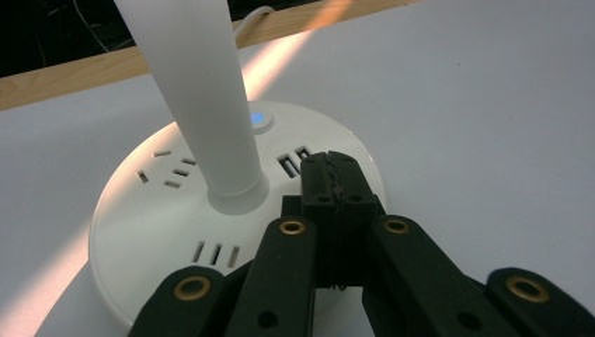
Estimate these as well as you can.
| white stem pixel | (204, 106) |
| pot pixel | can't see any pot |
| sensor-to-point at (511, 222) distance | 0.139 meters |
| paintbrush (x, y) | not found |
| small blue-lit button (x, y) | (260, 120) |
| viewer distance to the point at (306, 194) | 0.082 meters |
